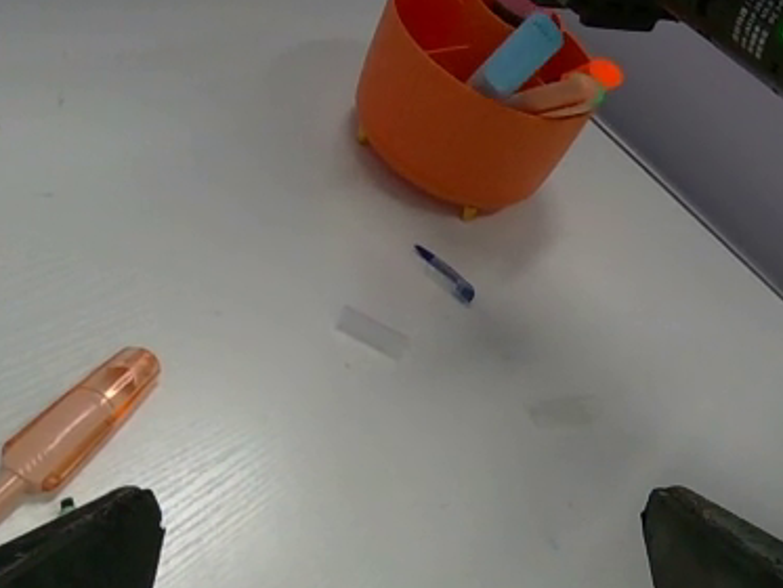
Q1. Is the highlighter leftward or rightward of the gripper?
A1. Left.

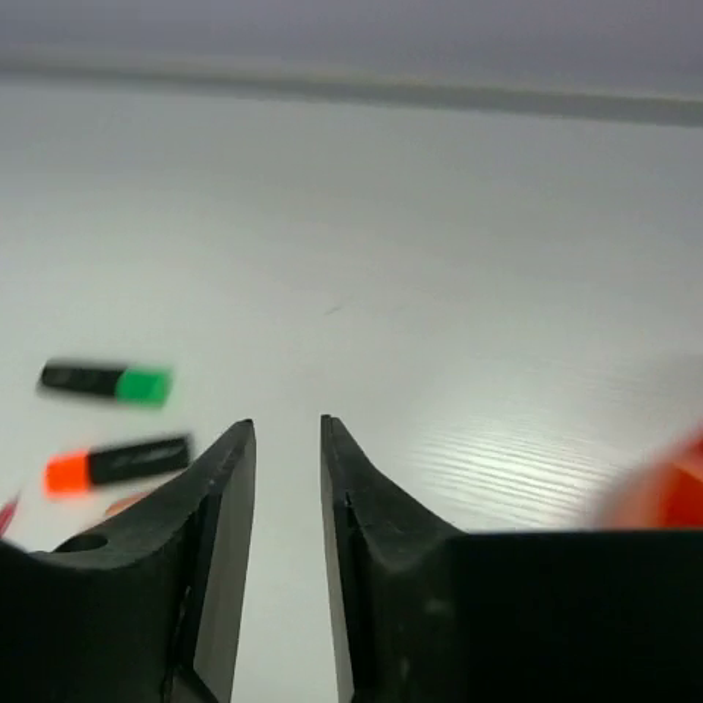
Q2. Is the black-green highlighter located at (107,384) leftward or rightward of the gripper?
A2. Left.

